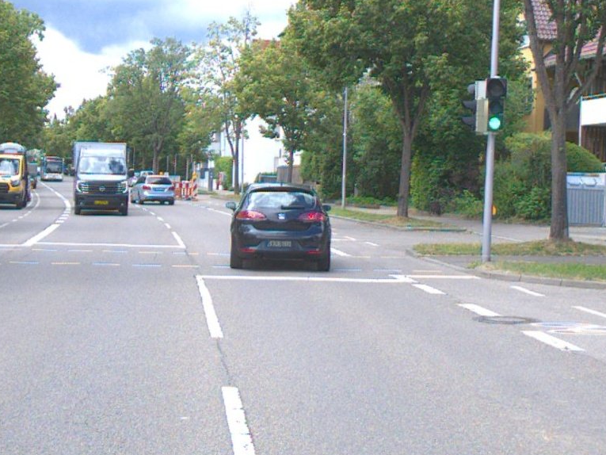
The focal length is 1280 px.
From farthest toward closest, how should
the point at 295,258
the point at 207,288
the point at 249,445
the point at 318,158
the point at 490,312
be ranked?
the point at 318,158 → the point at 295,258 → the point at 207,288 → the point at 490,312 → the point at 249,445

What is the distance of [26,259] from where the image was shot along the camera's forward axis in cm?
2323

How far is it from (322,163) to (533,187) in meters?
33.8

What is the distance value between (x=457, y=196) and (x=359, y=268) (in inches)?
1095

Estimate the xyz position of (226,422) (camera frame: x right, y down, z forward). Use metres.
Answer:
(-0.49, 1.19, 8.23)

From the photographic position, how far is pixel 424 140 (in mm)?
52280

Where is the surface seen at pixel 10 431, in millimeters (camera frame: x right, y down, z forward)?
(-1767, 1174, 7705)

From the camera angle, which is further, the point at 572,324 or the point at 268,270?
the point at 268,270

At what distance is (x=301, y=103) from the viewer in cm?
7028

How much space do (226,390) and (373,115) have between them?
147ft

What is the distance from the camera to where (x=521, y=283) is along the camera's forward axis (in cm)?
2033

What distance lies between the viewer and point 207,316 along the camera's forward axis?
14.4 m

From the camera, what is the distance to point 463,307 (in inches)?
645

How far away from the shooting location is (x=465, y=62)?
143 ft

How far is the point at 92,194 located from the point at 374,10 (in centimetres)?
1305

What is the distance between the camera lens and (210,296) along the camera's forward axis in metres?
16.7

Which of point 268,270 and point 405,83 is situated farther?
point 405,83

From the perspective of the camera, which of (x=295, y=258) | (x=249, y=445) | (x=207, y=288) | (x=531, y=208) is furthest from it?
(x=531, y=208)

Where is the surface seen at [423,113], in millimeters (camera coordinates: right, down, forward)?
(4185, -3786, 44805)

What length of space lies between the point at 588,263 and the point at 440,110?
27.3 meters

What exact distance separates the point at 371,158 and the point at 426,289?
160 ft

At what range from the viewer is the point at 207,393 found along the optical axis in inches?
365

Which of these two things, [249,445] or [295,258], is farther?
[295,258]
